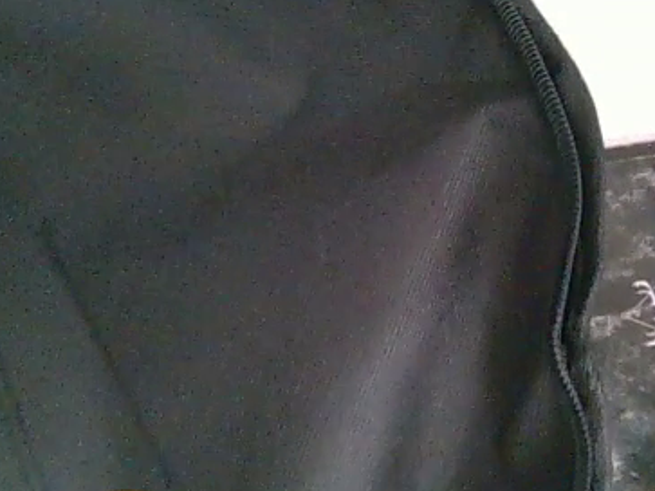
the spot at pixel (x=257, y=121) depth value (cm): 20.6
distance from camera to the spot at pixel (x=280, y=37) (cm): 20.3
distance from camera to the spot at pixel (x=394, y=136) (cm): 19.4
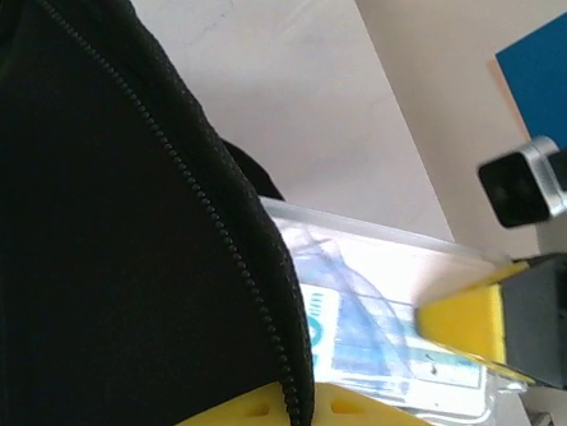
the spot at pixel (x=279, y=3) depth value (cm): 62.1
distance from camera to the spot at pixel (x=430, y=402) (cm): 22.5
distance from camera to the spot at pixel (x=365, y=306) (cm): 22.3
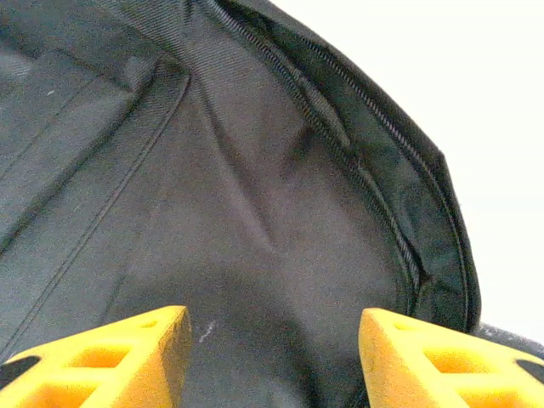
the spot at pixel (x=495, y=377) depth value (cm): 5.9
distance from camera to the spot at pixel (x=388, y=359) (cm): 7.3
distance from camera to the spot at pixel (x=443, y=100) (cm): 22.0
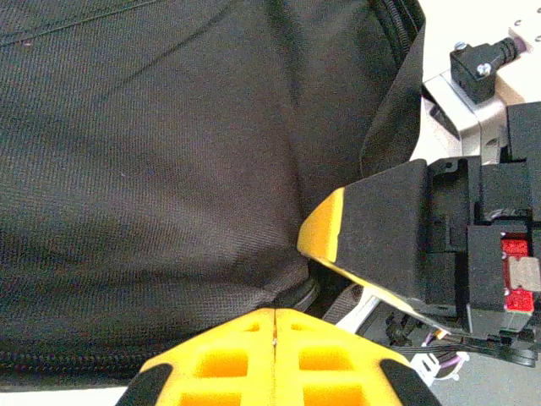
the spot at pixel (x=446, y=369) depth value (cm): 39.3
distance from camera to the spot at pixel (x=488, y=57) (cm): 15.2
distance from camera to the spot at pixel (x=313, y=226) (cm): 15.9
